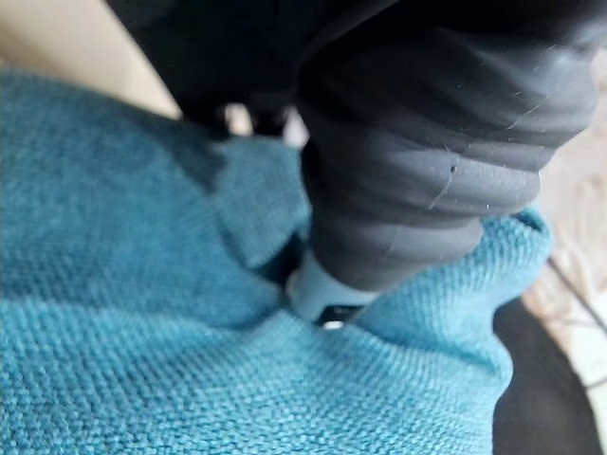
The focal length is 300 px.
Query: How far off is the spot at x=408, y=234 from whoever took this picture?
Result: 0.062 meters
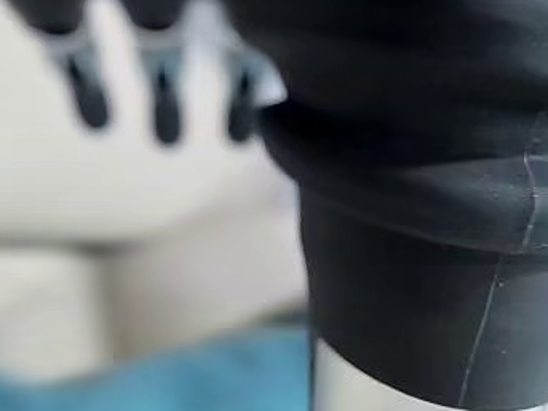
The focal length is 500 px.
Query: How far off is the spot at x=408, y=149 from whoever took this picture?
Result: 0.074 meters
